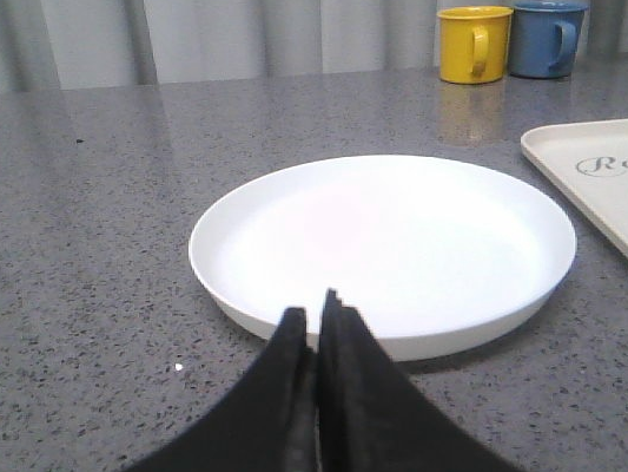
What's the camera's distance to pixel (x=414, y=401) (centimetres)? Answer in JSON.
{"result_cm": 8.3}
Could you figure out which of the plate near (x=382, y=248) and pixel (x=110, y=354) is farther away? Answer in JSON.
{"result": "plate near (x=382, y=248)"}
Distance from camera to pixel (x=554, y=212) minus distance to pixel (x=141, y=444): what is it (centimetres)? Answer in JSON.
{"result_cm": 8.9}
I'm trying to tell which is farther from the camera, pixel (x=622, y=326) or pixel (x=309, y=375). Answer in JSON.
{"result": "pixel (x=622, y=326)"}
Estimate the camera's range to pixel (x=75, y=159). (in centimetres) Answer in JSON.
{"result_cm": 46.9}
